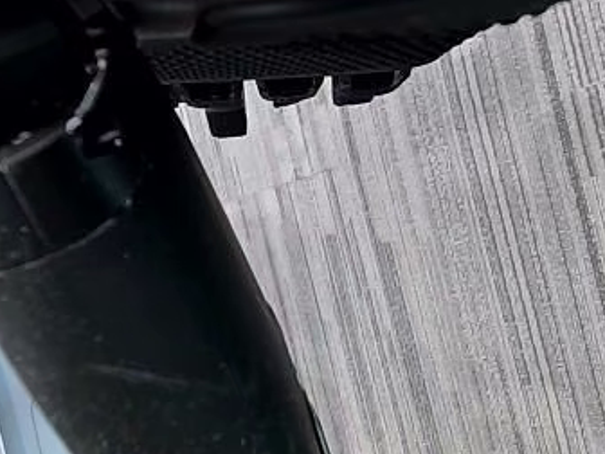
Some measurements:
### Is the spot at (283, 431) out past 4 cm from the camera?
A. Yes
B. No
A

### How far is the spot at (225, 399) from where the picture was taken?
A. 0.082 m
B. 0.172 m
A

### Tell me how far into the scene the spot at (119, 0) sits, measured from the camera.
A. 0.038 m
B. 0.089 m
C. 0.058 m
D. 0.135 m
C

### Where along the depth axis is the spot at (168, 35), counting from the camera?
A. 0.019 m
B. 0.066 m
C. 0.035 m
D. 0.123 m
B

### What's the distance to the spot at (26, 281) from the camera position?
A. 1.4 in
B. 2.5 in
B

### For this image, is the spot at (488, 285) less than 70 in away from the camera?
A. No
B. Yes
B

